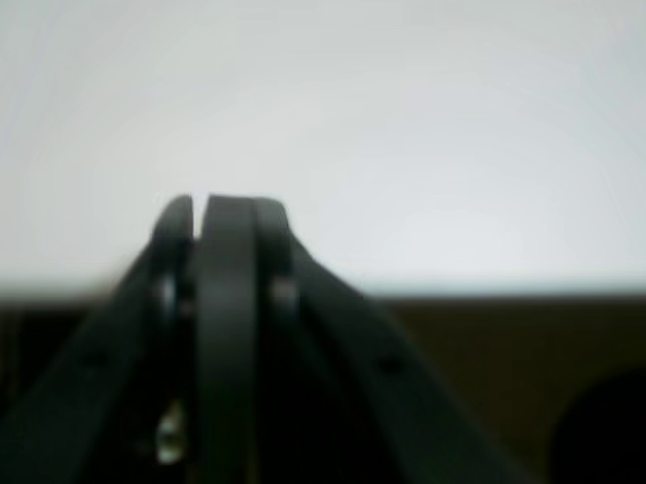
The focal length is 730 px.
> Quick one: depth of the spot at pixel x=407, y=460? Tell me briefly.
Approximately 6.5 cm.
> Tell me if the spot at pixel x=77, y=451 is farther away than the spot at pixel x=242, y=347. Return a boolean.
False
> Please report the distance between the lens and the spot at pixel x=447, y=480. Tell me briefly.
Roughly 6.4 cm from the viewpoint.
> How long would a straight line from the spot at pixel x=320, y=364 to the spot at pixel x=77, y=451 be? Answer in a sentence.
That's roughly 3.0 cm.
> Is the spot at pixel x=41, y=464 out past 3 cm from the camera? Return a boolean.
True
> Checking: how far is the spot at pixel x=64, y=442 from my camera right now? Answer in a sentence.
Its depth is about 6.6 cm.
> What's the straight distance from the spot at pixel x=41, y=464 over to the spot at pixel x=447, y=480? Tell me briefly.
Somewhere around 3.7 cm.
